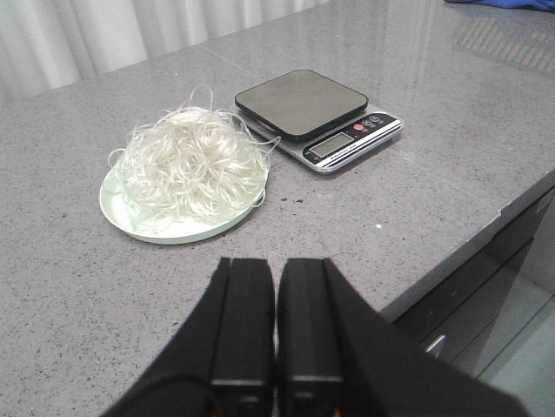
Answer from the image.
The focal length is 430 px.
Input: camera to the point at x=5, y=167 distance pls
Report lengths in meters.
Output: 0.550m
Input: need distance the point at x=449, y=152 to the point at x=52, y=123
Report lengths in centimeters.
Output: 55.3cm
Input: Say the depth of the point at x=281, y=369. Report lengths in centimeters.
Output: 8.3cm
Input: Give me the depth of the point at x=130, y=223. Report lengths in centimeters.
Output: 43.8cm
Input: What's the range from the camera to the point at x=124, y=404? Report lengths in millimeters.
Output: 65mm
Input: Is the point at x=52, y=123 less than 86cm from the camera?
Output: Yes
